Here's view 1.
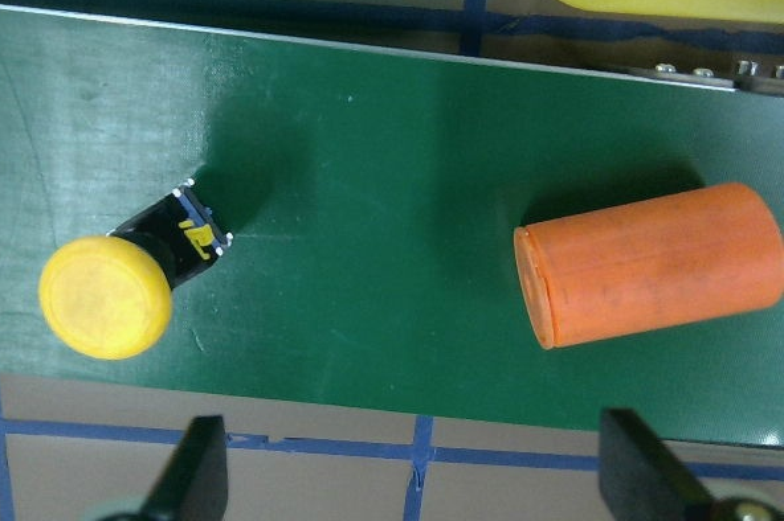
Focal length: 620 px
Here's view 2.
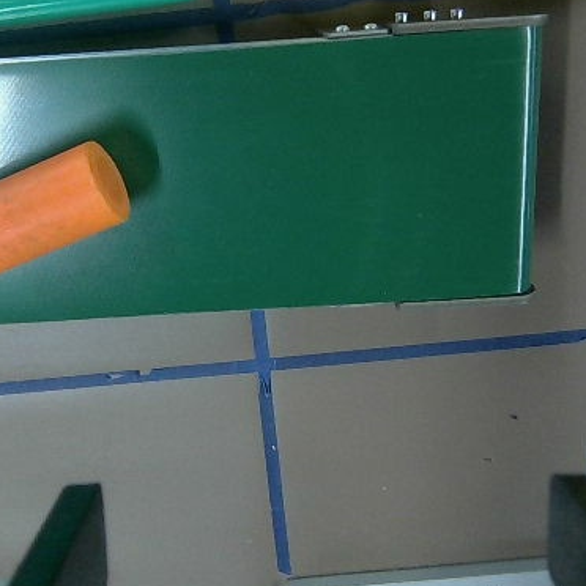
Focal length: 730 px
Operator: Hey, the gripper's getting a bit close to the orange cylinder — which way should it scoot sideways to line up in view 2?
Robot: Left.
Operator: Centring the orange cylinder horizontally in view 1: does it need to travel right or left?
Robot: Left.
